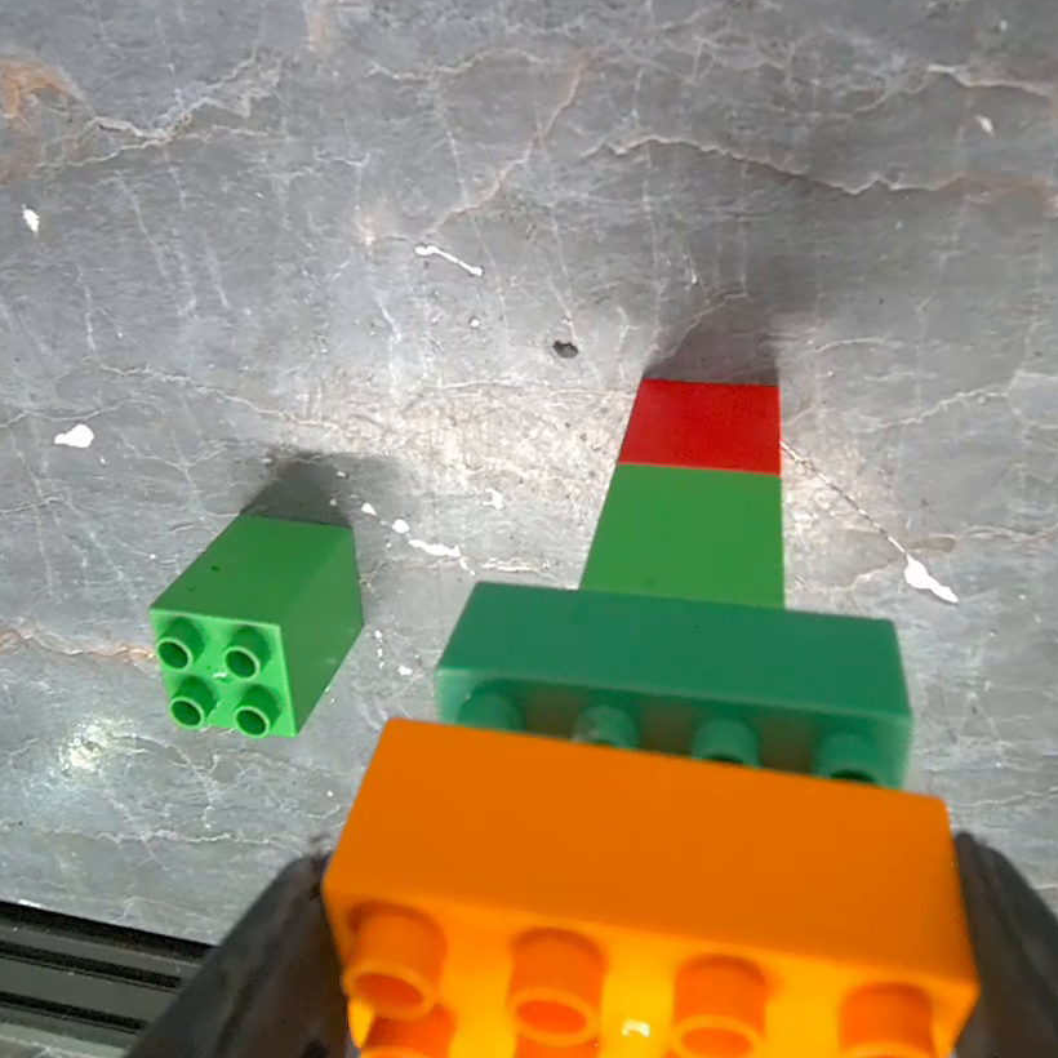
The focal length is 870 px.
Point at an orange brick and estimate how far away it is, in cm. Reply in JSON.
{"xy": [684, 932], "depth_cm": 8.3}
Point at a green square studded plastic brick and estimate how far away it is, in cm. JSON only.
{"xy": [253, 614], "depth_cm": 19.7}
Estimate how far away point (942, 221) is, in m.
0.179
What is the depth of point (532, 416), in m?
0.209
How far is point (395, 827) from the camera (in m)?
0.088
